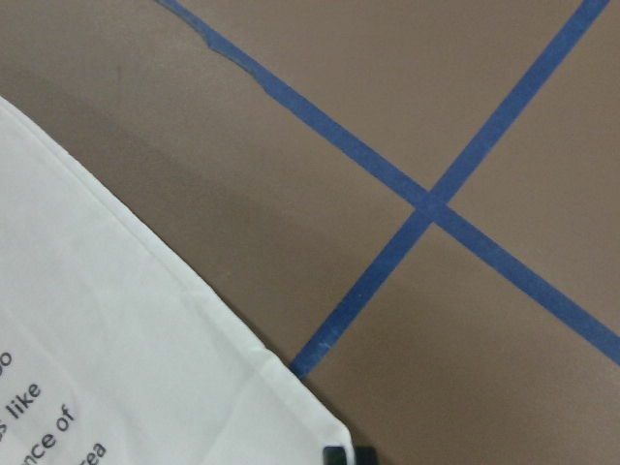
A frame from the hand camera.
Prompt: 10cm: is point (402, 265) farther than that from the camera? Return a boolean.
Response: True

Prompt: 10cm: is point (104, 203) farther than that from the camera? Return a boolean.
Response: True

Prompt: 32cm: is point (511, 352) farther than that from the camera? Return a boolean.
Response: False

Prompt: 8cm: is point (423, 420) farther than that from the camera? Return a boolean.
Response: True

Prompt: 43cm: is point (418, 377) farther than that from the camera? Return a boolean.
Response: False

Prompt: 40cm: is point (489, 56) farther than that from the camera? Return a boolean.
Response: False

